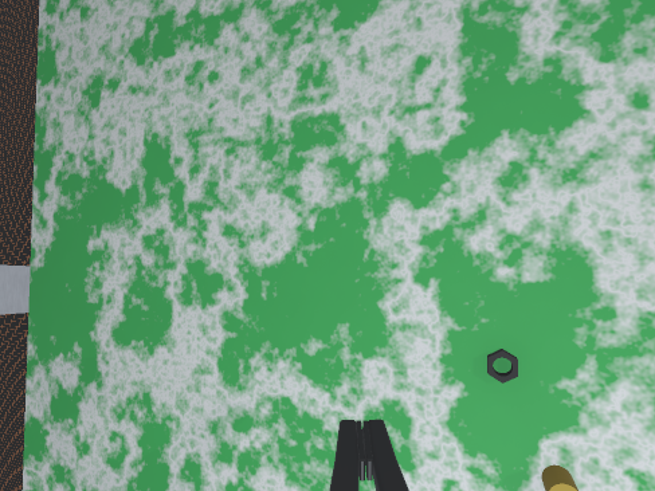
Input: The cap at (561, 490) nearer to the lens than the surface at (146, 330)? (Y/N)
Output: Y
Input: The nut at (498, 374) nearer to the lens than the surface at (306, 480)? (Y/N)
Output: Y
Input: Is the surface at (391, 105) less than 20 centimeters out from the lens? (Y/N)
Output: N
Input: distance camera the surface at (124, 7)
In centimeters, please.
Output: Depth: 43.9 centimeters.
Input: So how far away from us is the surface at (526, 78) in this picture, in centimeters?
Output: Around 27.7 centimeters.
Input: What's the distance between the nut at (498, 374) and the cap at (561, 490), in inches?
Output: About 2.9 inches apart.
